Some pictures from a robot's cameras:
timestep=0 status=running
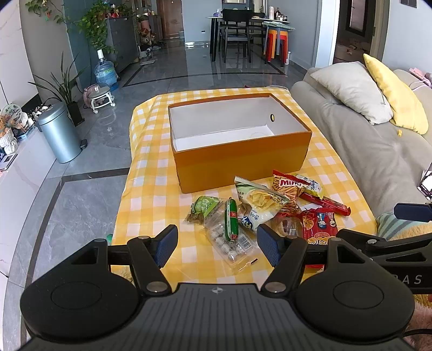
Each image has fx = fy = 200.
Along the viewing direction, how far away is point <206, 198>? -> roughly 36.7cm
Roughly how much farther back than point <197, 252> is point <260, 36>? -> roughly 238.5cm
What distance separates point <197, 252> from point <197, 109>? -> roughly 36.4cm
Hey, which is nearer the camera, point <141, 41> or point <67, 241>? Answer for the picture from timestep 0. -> point <67, 241>
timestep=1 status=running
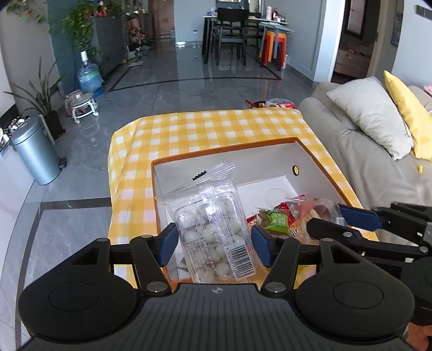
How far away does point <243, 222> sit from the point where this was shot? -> roughly 14.7cm
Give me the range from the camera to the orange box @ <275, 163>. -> roughly 42.6cm
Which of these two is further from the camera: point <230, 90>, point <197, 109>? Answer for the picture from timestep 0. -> point <230, 90>
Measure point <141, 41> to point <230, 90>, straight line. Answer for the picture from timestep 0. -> roughly 462.5cm
